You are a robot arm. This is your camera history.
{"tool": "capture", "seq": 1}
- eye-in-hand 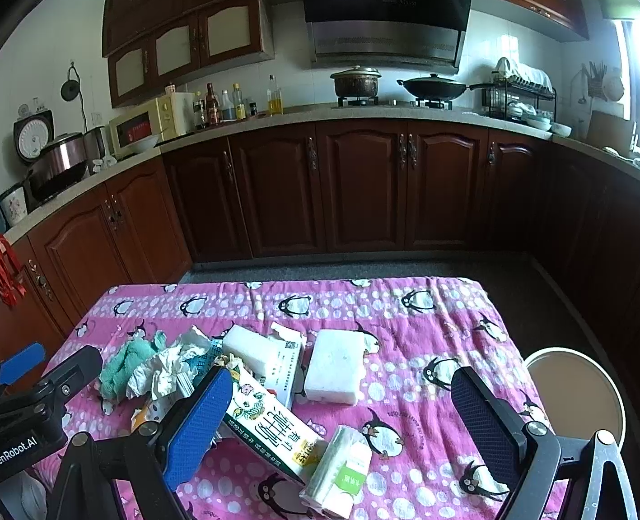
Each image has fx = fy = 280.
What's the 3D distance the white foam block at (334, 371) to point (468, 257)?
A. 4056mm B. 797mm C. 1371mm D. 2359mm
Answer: C. 1371mm
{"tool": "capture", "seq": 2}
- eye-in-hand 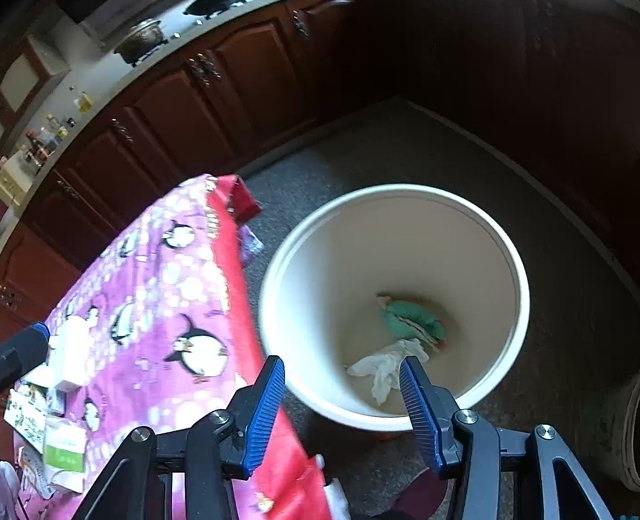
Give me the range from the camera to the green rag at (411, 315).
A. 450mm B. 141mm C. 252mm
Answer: A. 450mm
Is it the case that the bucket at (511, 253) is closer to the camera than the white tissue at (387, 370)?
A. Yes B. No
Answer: A. Yes
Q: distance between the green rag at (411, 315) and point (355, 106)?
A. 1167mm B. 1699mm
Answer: A. 1167mm
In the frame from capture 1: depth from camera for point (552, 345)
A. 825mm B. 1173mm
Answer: A. 825mm
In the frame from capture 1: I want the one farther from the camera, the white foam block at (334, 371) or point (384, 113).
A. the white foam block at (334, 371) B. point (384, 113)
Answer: B. point (384, 113)
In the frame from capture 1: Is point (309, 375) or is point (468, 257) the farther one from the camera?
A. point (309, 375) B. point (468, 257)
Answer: B. point (468, 257)
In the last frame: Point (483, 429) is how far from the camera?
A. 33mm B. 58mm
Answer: B. 58mm
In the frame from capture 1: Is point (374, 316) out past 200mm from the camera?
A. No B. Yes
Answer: B. Yes
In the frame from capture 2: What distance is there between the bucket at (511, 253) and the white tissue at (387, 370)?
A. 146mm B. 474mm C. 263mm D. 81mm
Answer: C. 263mm
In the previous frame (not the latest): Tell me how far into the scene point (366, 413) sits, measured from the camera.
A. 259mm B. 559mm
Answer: A. 259mm
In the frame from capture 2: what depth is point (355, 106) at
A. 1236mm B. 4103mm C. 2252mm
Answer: A. 1236mm
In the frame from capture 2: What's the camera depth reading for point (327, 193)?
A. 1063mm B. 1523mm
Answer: A. 1063mm
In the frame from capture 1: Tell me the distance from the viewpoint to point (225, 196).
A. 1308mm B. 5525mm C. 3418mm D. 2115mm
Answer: A. 1308mm
